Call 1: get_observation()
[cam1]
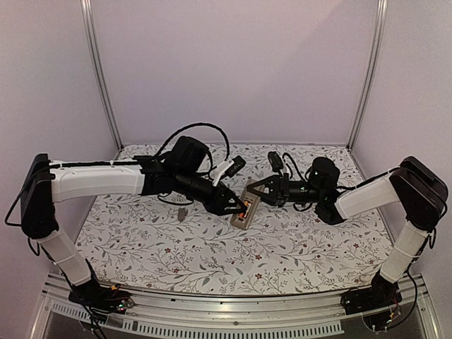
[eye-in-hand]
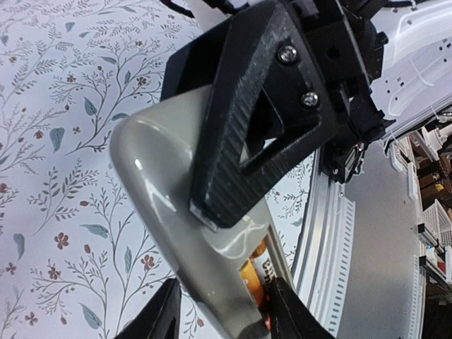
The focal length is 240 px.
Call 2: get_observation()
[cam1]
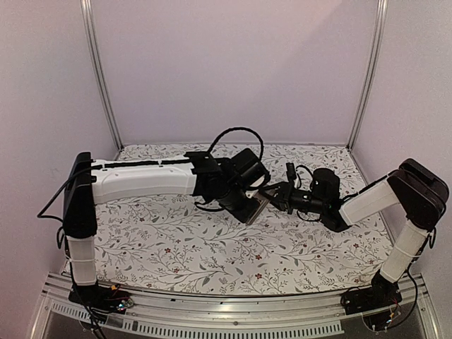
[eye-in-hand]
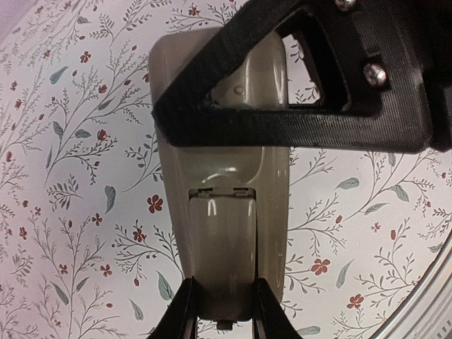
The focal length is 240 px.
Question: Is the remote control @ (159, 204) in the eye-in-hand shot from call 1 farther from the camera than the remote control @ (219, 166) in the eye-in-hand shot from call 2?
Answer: no

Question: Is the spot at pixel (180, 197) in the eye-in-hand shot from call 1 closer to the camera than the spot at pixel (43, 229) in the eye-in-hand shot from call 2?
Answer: yes

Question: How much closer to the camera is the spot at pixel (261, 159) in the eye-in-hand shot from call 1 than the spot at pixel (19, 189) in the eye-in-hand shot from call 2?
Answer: 6.0 inches

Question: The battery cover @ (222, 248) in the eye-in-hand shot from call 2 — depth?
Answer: 3.3 inches

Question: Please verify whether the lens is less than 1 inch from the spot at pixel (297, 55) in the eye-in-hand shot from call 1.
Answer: no

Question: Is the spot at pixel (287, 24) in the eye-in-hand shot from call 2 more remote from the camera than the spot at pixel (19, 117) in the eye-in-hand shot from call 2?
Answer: no

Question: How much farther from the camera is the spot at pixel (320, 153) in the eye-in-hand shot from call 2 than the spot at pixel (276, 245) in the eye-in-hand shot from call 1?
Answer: 4.7 inches

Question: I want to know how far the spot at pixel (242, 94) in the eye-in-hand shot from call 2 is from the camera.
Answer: 2.8 inches

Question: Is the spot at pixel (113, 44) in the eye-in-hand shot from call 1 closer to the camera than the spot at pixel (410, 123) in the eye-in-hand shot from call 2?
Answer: no

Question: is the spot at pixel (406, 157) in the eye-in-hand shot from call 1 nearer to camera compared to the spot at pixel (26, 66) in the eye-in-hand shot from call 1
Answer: no

